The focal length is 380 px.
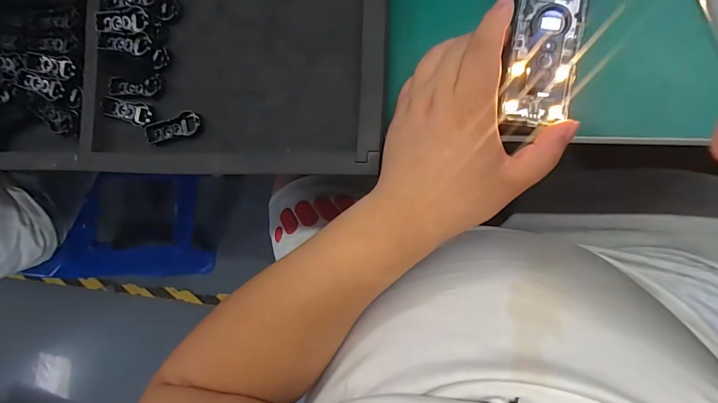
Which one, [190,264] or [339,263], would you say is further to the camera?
[190,264]

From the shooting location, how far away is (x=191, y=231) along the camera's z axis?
3.506 feet

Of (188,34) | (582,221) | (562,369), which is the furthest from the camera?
(582,221)

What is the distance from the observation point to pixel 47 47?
361 mm

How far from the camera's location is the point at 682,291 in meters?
0.400

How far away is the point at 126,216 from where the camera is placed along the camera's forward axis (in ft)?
3.901

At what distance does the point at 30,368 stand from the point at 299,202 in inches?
80.70

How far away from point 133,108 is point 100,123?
0.108 ft

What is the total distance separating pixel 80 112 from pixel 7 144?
91 millimetres

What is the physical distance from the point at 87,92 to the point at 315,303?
295 millimetres

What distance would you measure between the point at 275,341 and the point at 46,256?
2.265ft

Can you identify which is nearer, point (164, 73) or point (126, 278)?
point (164, 73)

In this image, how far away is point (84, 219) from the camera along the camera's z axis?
78.2 cm

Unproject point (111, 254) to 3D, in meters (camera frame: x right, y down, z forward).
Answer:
(-0.771, 0.164, 1.186)

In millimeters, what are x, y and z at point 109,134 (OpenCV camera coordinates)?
(-232, -62, 353)

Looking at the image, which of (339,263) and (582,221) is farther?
(582,221)

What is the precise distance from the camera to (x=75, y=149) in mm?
356

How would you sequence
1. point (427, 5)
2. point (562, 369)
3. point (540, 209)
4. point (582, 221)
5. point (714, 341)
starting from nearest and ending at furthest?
1. point (562, 369)
2. point (427, 5)
3. point (714, 341)
4. point (582, 221)
5. point (540, 209)

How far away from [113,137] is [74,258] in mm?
623

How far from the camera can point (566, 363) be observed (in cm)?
23.9

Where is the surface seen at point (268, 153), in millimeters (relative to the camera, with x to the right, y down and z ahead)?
(-76, -41, 320)

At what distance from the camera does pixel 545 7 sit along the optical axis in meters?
0.257

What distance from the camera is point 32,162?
36.6 cm
